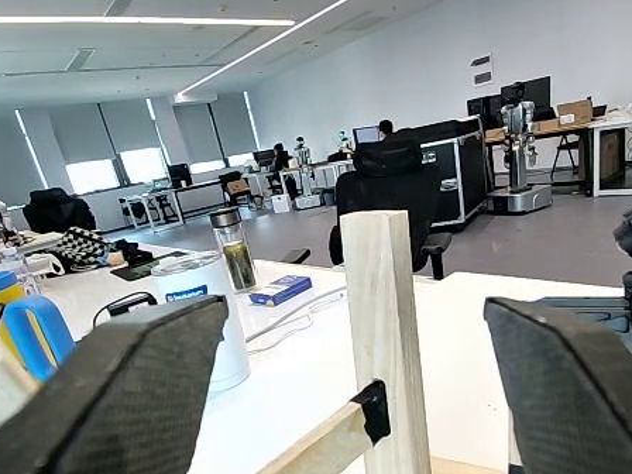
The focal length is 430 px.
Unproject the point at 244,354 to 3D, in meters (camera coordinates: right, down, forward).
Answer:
(-0.096, 0.160, 0.571)

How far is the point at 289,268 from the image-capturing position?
3.456ft

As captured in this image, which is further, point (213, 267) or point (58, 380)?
point (213, 267)

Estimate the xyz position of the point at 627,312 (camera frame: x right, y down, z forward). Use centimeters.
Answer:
(17.9, 4.3, 23.0)

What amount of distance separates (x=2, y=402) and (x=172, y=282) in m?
0.40

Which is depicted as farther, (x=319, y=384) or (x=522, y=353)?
(x=319, y=384)

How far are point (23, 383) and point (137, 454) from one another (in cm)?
8.5

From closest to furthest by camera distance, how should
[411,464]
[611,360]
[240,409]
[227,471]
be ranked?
[611,360] < [411,464] < [227,471] < [240,409]

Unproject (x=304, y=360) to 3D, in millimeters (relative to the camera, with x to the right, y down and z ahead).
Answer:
(-16, 171, 577)

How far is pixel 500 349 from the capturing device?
8.6cm

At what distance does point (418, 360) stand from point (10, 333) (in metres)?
0.45

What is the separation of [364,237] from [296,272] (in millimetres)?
795

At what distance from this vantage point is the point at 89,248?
1.67m

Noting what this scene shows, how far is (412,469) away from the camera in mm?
215

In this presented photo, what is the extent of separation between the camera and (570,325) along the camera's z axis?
67 millimetres

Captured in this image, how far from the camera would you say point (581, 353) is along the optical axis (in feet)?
0.20

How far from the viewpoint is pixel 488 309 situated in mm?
92

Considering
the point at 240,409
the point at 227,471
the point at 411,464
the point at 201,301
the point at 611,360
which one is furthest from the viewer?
the point at 240,409

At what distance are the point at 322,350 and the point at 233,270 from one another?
40.6 centimetres

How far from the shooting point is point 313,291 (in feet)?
2.76

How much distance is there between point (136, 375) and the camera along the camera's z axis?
0.06 metres

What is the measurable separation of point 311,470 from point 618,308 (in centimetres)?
19.7

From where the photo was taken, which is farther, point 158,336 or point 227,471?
point 227,471
